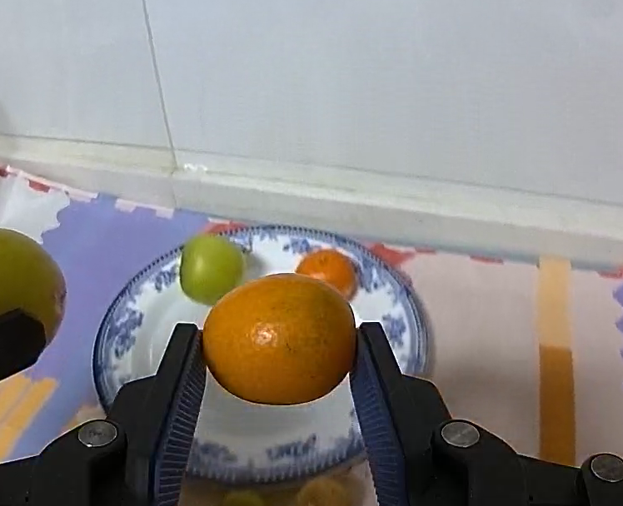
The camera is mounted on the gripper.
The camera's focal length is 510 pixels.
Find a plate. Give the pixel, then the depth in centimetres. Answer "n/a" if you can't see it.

(137,334), 33.8 cm

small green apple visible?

yes

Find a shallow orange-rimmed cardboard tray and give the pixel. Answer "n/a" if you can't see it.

n/a

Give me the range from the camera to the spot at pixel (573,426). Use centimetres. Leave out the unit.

27.7

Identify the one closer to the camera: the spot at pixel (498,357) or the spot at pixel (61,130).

spot at pixel (498,357)

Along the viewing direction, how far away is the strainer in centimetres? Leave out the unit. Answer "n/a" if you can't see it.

n/a

